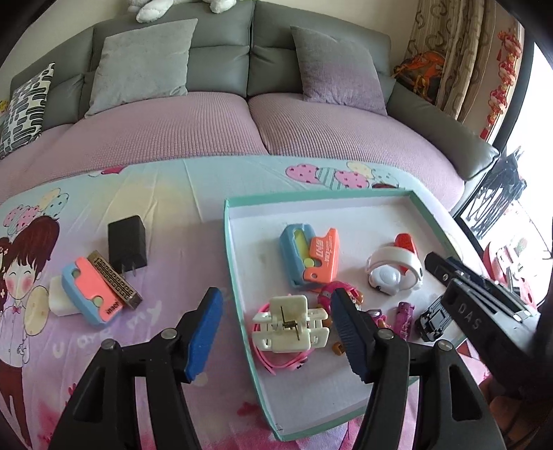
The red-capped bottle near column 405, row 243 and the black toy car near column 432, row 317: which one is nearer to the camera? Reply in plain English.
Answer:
From the camera's viewpoint, the closer of the red-capped bottle near column 405, row 243 and the black toy car near column 432, row 317 is the black toy car.
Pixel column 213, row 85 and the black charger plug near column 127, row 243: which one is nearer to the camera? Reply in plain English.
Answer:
From the camera's viewpoint, the closer of pixel column 213, row 85 and the black charger plug near column 127, row 243 is the black charger plug near column 127, row 243.
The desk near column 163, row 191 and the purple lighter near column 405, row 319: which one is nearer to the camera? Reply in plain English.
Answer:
From the camera's viewpoint, the closer of the desk near column 163, row 191 and the purple lighter near column 405, row 319 is the purple lighter.
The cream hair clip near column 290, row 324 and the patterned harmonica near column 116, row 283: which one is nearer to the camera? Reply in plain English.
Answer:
From the camera's viewpoint, the closer of the cream hair clip near column 290, row 324 and the patterned harmonica near column 116, row 283 is the cream hair clip.
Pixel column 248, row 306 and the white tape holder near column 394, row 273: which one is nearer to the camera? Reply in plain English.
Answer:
From the camera's viewpoint, the closer of pixel column 248, row 306 and the white tape holder near column 394, row 273 is pixel column 248, row 306.
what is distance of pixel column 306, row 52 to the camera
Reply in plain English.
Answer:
The camera is separated from pixel column 306, row 52 by 25.3 in.
